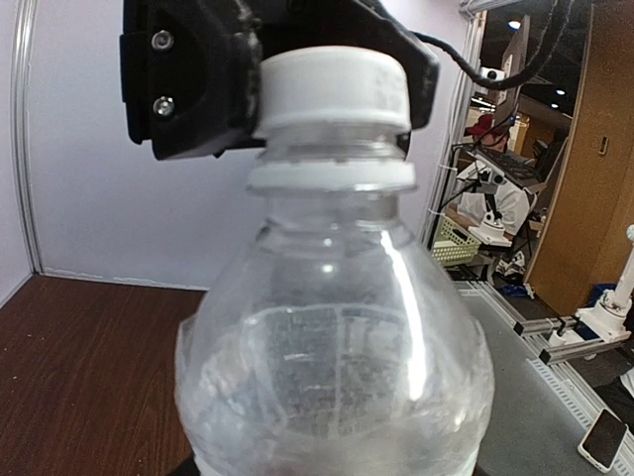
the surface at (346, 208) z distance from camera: 0.066 metres
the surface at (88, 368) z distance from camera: 0.433 metres
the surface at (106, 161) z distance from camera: 0.609 metres
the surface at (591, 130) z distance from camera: 2.024 metres
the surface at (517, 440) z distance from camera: 0.426 metres
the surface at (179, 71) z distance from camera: 0.085 metres
